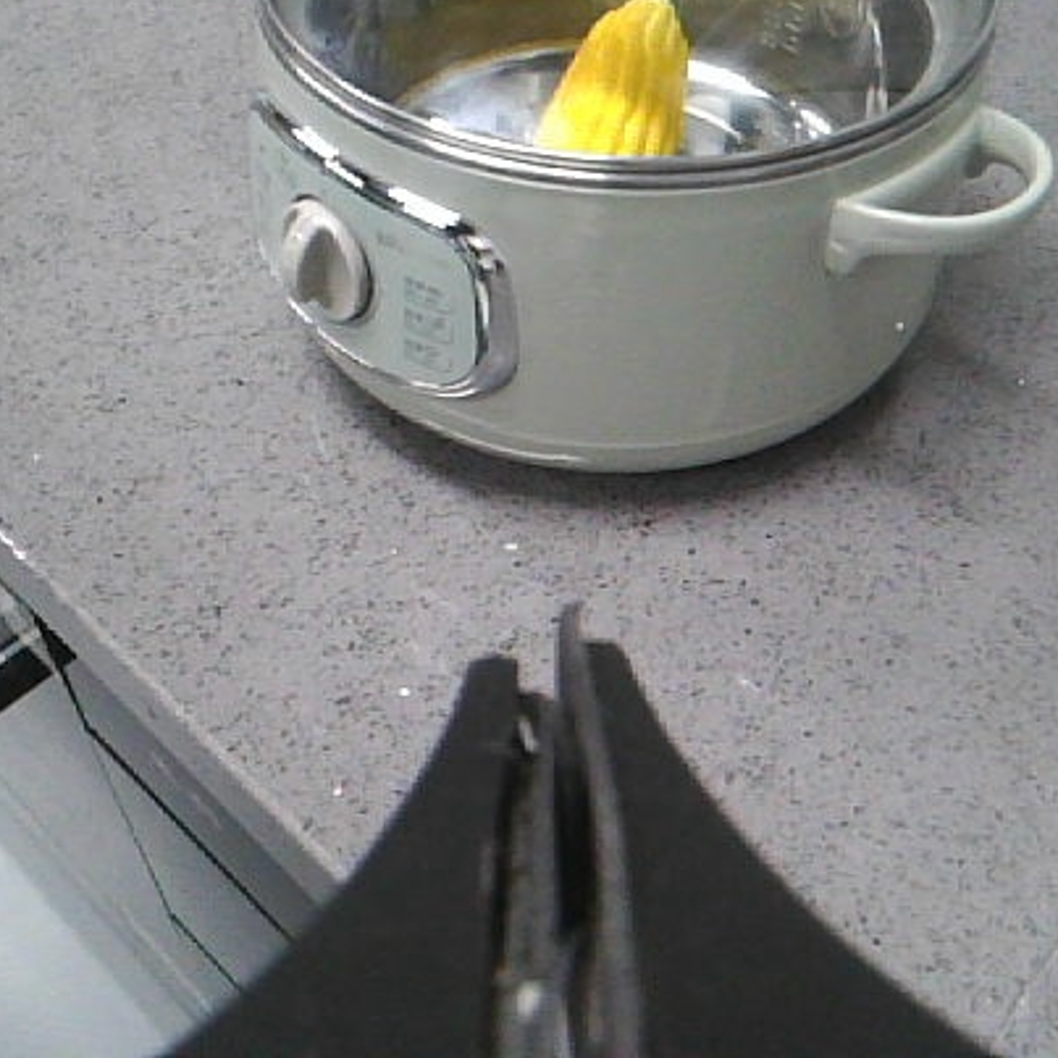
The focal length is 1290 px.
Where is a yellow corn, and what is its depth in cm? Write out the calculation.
Location: (618, 106)
Endpoints: (567, 69), (682, 77)
Size in the image = √((682 - 567)² + (77 - 69)²) = 115 px
Real size ≈ 4.2 cm
Depth = focal length × real size / size in the image = 1290 × 4.2 / 115 = 47.1 cm
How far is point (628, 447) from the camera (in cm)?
40.6
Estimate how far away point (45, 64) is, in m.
0.626
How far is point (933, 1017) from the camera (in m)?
0.063
